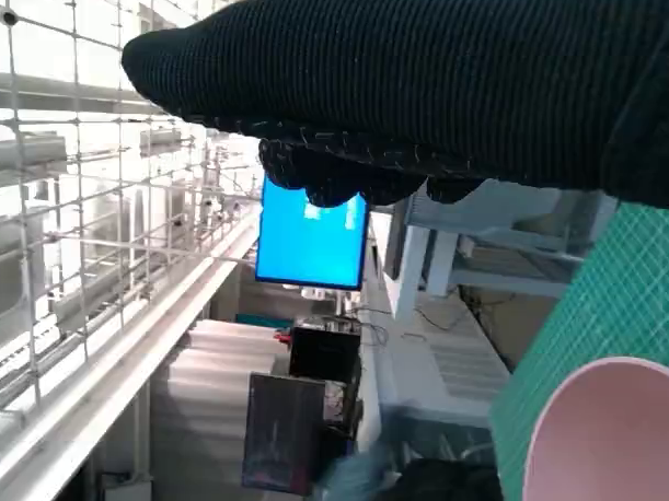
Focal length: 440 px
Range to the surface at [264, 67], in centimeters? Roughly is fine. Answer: Maybe 7cm.
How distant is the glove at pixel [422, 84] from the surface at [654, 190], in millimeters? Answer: Straight line: 33mm.
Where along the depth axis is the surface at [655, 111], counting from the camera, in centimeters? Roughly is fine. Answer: 5cm from the camera.
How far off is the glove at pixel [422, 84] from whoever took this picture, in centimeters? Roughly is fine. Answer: The camera is 6cm from the glove at pixel [422, 84].
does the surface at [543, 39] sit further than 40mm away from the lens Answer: Yes
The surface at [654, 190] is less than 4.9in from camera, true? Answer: Yes
